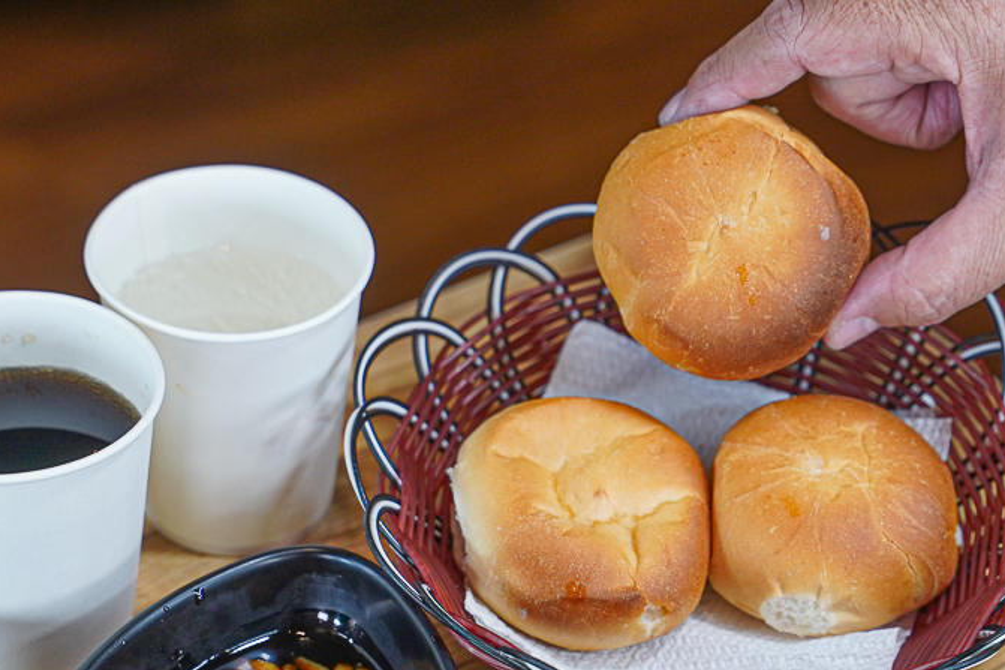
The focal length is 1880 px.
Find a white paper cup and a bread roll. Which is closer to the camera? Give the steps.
White paper cup: pixel (21, 525), depth ≈ 42.5 cm
Bread roll: pixel (728, 242), depth ≈ 48.5 cm
Comparison: 42.5 < 48.5
Closer to the camera: white paper cup
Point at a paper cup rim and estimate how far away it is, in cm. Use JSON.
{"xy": [27, 474], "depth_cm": 41.7}
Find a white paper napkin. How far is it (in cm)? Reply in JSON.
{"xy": [716, 622], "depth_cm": 49.3}
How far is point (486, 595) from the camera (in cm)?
47.4
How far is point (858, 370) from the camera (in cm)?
54.8
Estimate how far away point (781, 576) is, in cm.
47.3
